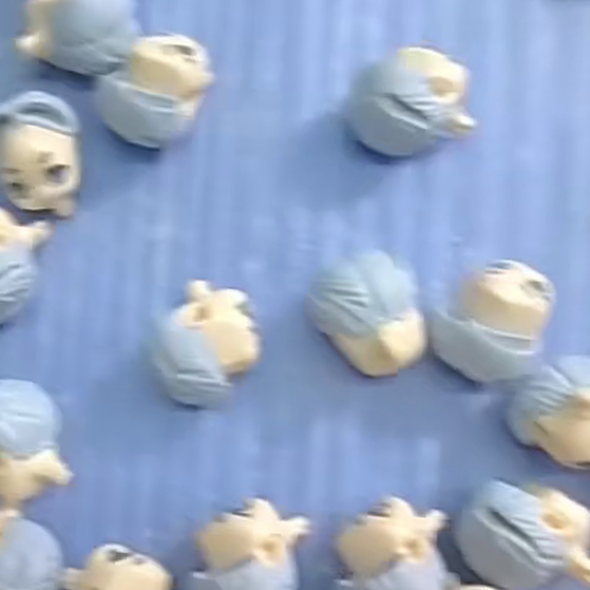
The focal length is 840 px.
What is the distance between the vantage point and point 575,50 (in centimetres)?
22.8

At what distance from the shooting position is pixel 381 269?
0.20 m

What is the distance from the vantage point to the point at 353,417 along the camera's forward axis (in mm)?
208

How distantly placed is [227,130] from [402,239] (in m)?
0.05

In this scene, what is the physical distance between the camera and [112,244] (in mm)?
213

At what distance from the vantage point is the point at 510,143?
0.726ft

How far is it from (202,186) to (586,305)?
100 millimetres

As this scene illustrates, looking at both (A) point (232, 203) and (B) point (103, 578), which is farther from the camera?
(A) point (232, 203)

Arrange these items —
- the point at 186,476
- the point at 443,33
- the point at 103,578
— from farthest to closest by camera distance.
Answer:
the point at 443,33, the point at 186,476, the point at 103,578

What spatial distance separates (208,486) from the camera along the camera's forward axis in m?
0.20

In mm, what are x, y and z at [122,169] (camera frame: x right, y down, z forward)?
(-45, -33, 216)

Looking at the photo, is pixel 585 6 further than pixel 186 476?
Yes

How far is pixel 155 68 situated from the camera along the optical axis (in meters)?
0.20

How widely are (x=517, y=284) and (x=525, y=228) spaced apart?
0.096 feet

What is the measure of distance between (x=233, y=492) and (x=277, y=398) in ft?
0.08

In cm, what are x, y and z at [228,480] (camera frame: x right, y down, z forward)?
(-1.6, 4.6, 20.5)

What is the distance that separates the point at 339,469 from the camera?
0.676 ft

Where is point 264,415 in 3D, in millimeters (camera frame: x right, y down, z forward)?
(-8, 30, 206)

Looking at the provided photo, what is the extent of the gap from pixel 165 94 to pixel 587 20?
0.11 m

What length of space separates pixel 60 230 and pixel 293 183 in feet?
0.20

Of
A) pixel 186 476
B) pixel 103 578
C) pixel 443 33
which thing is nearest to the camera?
pixel 103 578

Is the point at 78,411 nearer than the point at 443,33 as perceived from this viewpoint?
Yes

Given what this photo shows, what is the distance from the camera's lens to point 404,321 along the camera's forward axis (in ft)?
0.64
